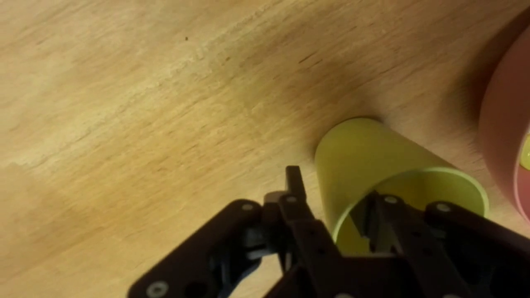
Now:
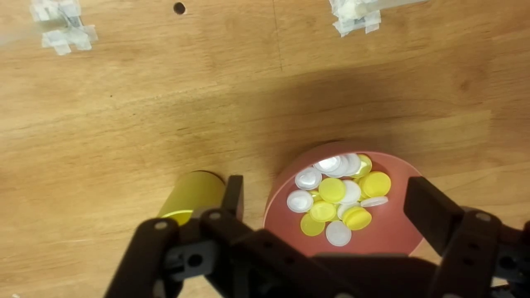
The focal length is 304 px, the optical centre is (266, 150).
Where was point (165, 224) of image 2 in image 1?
on the gripper
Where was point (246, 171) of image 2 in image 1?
[417, 98]
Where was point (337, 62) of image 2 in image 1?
out of view
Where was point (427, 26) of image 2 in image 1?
out of view
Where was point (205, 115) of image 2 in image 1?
[339, 19]
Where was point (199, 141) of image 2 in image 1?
[336, 71]
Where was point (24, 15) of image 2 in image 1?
out of view
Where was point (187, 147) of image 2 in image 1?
[319, 87]
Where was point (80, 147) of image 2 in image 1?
[165, 140]
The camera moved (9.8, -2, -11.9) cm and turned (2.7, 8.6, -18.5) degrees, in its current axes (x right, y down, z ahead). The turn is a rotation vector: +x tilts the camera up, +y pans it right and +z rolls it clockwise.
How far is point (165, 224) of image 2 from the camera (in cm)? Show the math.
Same point in image 1: it moves with the camera, so can't triangulate
Depth: about 10.7 cm
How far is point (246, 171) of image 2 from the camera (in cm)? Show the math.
Same point in image 1: (417, 98)
Lens distortion: small
Without the rotation = (417, 98) rotated by (-2.7, -8.6, 18.5) degrees = (370, 155)
Parallax in x = 370 - 246 = 124 px
Pixels from centre = 370 - 266 = 104 px
Depth = (focal length * move right - pixels from centre * move ahead) / parallax = (304 * 9.8 - 104 * (-11.9)) / 124 = (2979.2 - (-1237.6)) / 124 = 4216.8 / 124 = 34.0 cm
